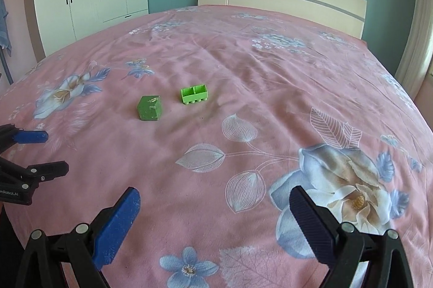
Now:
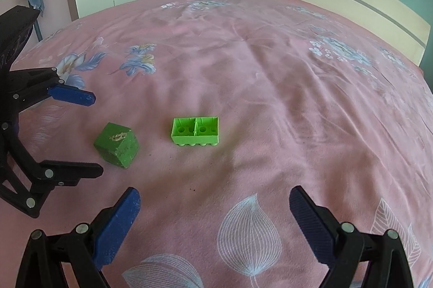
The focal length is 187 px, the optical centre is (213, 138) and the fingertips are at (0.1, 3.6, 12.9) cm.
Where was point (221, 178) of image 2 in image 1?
[214, 110]
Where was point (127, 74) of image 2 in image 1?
[136, 77]
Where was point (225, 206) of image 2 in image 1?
[221, 118]
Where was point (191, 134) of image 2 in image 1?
[193, 94]
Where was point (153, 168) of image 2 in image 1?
[175, 116]
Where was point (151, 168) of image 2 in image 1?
[174, 116]
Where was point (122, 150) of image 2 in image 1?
[156, 107]
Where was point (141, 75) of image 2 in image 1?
[147, 76]
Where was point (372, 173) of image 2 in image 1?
[302, 97]
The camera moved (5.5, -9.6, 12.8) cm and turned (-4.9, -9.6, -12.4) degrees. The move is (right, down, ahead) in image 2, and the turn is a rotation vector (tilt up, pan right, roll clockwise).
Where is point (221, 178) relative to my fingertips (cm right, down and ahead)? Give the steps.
Match in image 1: (214, 110)
Lens distortion: small
With the camera's turn undone = (214, 110) rotated by (4.9, 9.6, 12.4) degrees = (254, 97)
Parallax in y = 97 - 178 = -81 px
Pixels from centre = 97 - 138 = -41 px
Depth = (focal length * move down - pixels from centre * move ahead) / parallax = (187 * (-9.6) - (-41) * 12.8) / (-81) = (-1795.2 - (-524.8)) / (-81) = -1270.4 / (-81) = 15.7 cm
Right of the camera = (x - centre x) * depth / focal length = (221 - 213) * 15.7 / 187 = 0.7 cm
Down from the camera = (y - centre y) * depth / focal length = (178 - 138) * 15.7 / 187 = 3.4 cm
Offset = (right, down, depth) - fingertips = (0.7, 3.4, 15.7) - (0.1, 3.6, 12.9) = (0.6, -0.2, 2.8) cm
Between the fingers? no
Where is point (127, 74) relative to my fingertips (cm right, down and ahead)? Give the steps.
Match in image 1: (136, 77)
Lens distortion: large, but it has little effect on this depth
With the camera's turn undone = (136, 77) rotated by (4.9, 9.6, 12.4) degrees = (184, 50)
Parallax in x = 184 - 127 = 57 px
Pixels from centre = 184 - 213 = -29 px
Depth = (focal length * move right - pixels from centre * move ahead) / parallax = (187 * 5.5 - (-29) * 12.8) / 57 = (1028.5 - (-371.2)) / 57 = 1399.7 / 57 = 24.6 cm
Right of the camera ~ -12.8 cm
Down from the camera ~ -9.5 cm
Offset = (right, down, depth) - fingertips = (-12.8, -9.5, 24.6) - (0.1, 3.6, 12.9) = (-12.9, -13.1, 11.7) cm
Between the fingers? no
